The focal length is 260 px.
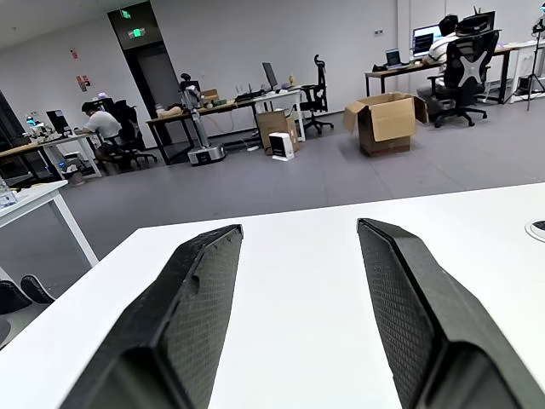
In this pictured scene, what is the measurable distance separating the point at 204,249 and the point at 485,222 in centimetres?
46.8

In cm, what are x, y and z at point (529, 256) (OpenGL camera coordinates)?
(31.5, -4.7, -32.4)

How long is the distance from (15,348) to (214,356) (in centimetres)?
47.5

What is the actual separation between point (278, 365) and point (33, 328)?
40.0cm

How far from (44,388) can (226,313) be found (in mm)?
372

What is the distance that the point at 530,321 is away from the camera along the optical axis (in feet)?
0.820

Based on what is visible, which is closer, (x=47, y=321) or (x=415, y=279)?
(x=415, y=279)

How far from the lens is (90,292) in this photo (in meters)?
0.446

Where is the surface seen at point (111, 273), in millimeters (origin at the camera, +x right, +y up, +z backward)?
(-321, -103, -490)

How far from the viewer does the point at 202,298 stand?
0.067 m

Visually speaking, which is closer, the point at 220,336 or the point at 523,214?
the point at 220,336

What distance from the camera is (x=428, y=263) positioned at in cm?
6.4

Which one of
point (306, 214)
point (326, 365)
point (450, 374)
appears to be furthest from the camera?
point (306, 214)

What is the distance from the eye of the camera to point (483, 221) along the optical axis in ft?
1.313

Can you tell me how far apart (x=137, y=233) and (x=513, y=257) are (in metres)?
0.702

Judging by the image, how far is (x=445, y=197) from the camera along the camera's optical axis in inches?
18.92

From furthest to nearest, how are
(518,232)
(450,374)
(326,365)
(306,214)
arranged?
(306,214) → (518,232) → (326,365) → (450,374)

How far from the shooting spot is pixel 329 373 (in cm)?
23.6

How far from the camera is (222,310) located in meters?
0.082

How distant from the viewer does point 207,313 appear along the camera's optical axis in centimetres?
6.9

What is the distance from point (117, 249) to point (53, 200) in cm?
98.5

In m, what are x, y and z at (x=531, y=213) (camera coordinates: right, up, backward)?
(0.387, 0.008, -0.394)

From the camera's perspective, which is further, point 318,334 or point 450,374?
point 318,334
